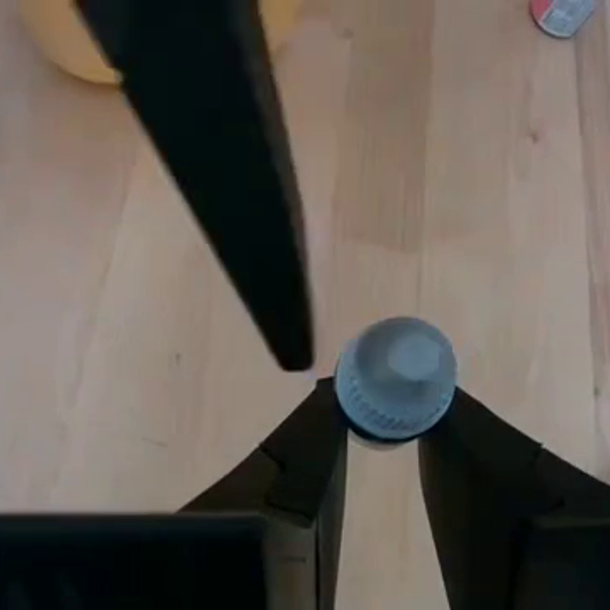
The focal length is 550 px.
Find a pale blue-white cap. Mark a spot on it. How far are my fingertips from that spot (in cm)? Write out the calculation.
Where the fingertips would meet: pixel (386, 406), depth ≈ 11.0 cm
Pale blue-white cap: pixel (395, 371), depth ≈ 7.5 cm
Ahead = object depth − fingertip depth = 7.5 − 11.0 = -3.5 cm
Right of the fingertips ≈ -0.2 cm
Down from the fingertips ≈ -1.1 cm
Distance = √(ahead² + right² + down²) = √((-3.5)² + (-0.2)² + (-1.1)²) = 3.7 cm
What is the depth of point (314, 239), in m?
0.263
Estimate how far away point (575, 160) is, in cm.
31.3
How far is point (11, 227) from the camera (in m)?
0.235
